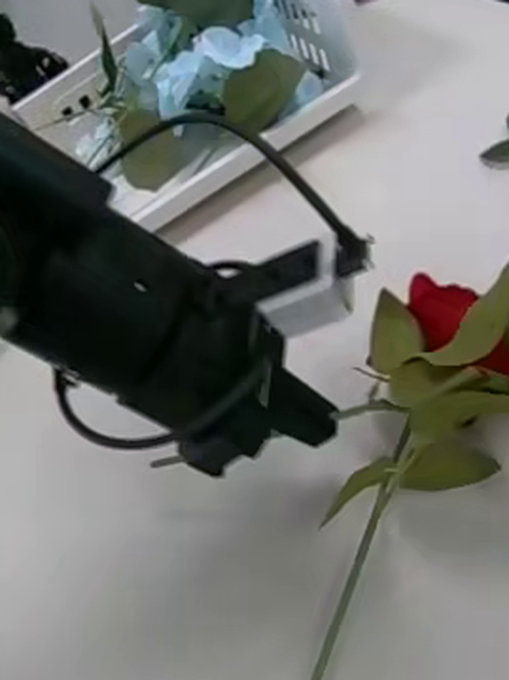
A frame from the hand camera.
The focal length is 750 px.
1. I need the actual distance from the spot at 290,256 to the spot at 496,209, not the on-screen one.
About 29.1 cm
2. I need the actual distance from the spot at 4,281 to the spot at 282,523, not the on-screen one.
About 24.0 cm
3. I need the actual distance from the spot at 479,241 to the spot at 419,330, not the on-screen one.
About 17.0 cm
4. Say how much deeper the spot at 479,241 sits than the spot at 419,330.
About 13.6 cm
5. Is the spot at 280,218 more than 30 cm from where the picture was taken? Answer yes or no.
Yes
